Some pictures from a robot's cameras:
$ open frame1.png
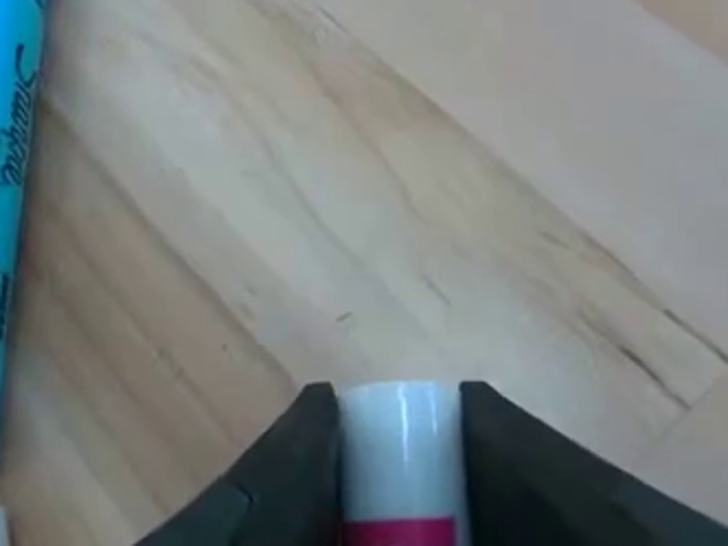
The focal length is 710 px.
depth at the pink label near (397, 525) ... 0.09 m
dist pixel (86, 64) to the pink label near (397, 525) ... 0.10 m
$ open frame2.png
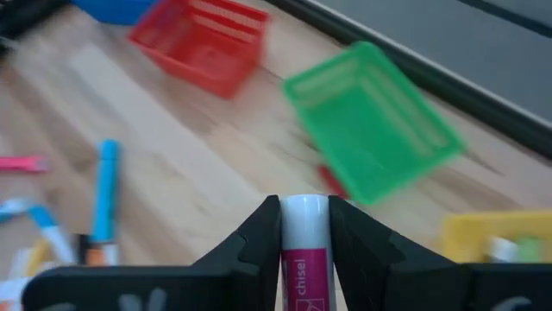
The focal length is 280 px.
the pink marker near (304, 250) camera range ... 0.09 m
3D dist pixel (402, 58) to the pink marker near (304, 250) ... 0.34 m
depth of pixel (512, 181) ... 0.29 m
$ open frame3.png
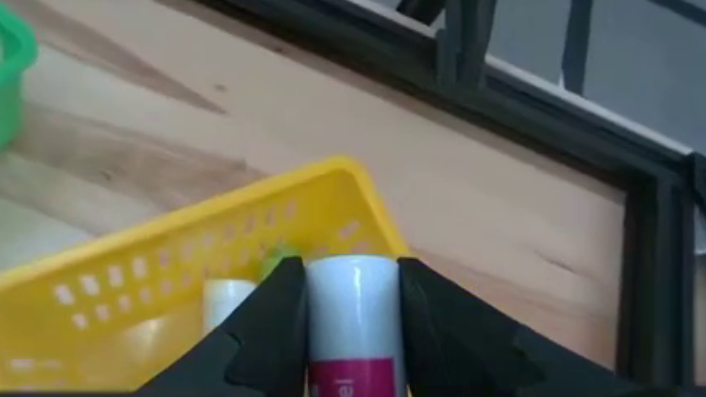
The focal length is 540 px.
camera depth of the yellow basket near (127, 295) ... 0.16 m
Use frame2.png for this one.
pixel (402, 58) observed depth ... 0.35 m
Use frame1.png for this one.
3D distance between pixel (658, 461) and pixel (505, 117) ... 0.06 m
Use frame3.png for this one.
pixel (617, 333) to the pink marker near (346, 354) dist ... 0.20 m
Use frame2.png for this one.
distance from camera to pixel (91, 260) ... 0.29 m
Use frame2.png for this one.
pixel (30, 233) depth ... 0.31 m
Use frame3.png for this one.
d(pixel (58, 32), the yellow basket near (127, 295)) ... 0.12 m
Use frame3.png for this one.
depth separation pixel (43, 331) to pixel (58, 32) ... 0.06 m
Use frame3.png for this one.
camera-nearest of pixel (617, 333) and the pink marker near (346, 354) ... the pink marker near (346, 354)
